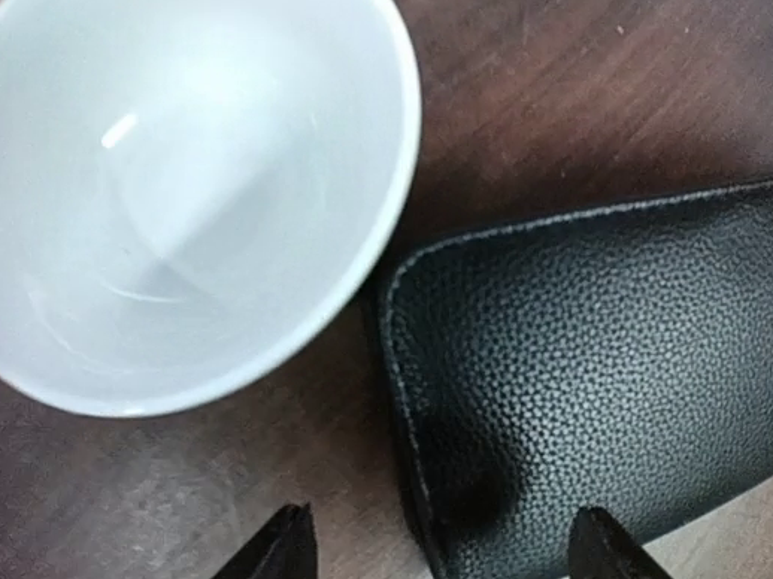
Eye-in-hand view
To line the gripper up with the white bowl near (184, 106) in its own frame, it must move 3.1 inches up.
The horizontal offset in the image from the tool tip to the white bowl is 3.1 inches to the left.
Projected onto the approach axis, the distance from the fingertips to the white bowl comes to 3.1 inches.
